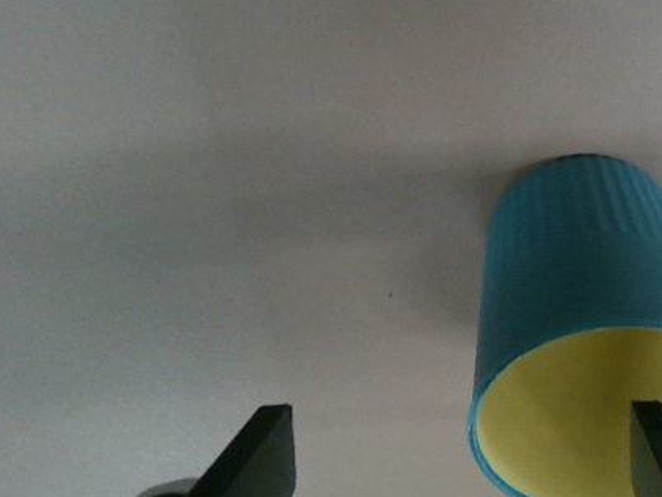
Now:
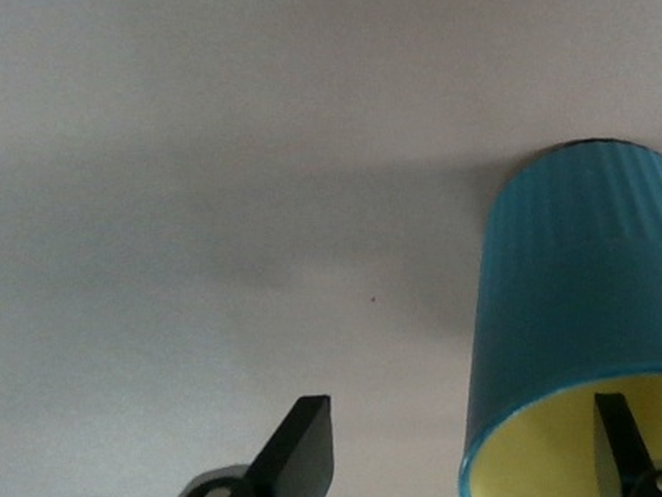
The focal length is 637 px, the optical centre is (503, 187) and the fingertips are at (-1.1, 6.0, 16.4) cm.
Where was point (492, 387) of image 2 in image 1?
[494, 347]
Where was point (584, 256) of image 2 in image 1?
[569, 246]
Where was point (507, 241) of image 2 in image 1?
[506, 238]
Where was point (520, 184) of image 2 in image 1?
[517, 192]
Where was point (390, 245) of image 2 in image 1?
[406, 246]
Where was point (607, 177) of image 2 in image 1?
[590, 185]
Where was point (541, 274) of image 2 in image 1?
[535, 261]
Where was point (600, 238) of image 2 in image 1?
[583, 232]
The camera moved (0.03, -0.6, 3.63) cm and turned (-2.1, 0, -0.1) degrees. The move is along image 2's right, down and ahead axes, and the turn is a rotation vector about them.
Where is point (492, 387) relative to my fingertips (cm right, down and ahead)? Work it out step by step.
Same point in image 1: (494, 347)
Lens distortion: small
With the camera's turn undone = (494, 347) rotated by (2.1, 0, 0.1) degrees = (494, 322)
Parallax in y = 322 − 387 = -65 px
Pixels from centre = 322 − 187 = 135 px
Depth = (focal length × move down − pixels from centre × move ahead) ÷ parallax = (637 × (-0.6) − 135 × 3.63) ÷ (-65) = (-382.2 − 490.05) ÷ (-65) = -872.25 ÷ (-65) = 13.4 cm
Right of the camera = (x − centre x) × depth ÷ focal length = (492 − 503) × 13.4 ÷ 637 = -0.2 cm
Down from the camera = (y − centre y) × depth ÷ focal length = (387 − 187) × 13.4 ÷ 637 = 4.2 cm
Offset = (right, down, depth) − fingertips = (-0.2, 4.2, 13.4) − (-1.1, 6.0, 16.4) = (0.9, -1.8, -3.0) cm
Between the fingers? no
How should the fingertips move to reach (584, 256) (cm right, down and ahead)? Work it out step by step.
Same point in image 1: (569, 246)
Lens distortion: small
With the camera's turn undone = (569, 246) rotated by (2.1, 0, 0.1) degrees = (569, 223)
Parallax in y = 223 − 256 = -33 px
Pixels from centre = 223 − 187 = 36 px
Depth = (focal length × move down − pixels from centre × move ahead) ÷ parallax = (637 × (-0.6) − 36 × 3.63) ÷ (-33) = (-382.2 − 130.68) ÷ (-33) = -512.88 ÷ (-33) = 15.5 cm
Right of the camera = (x − centre x) × depth ÷ focal length = (584 − 503) × 15.5 ÷ 637 = 2.0 cm
Down from the camera = (y − centre y) × depth ÷ focal length = (256 − 187) × 15.5 ÷ 637 = 1.7 cm
Offset = (right, down, depth) − fingertips = (2.0, 1.7, 15.5) − (-1.1, 6.0, 16.4) = (3.1, -4.3, -0.9) cm
Between the fingers? no
